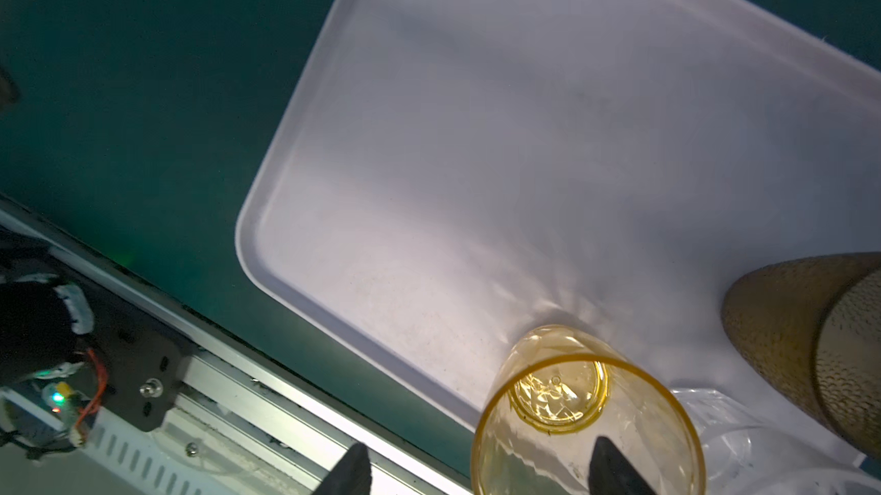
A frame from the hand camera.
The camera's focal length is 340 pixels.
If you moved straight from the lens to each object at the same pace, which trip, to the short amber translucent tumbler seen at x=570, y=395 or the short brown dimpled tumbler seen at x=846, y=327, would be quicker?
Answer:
The short brown dimpled tumbler
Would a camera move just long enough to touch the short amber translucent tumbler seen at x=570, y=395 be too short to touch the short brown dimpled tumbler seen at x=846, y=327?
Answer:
No
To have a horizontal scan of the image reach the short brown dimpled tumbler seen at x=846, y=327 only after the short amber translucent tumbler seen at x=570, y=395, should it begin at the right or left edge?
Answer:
Left
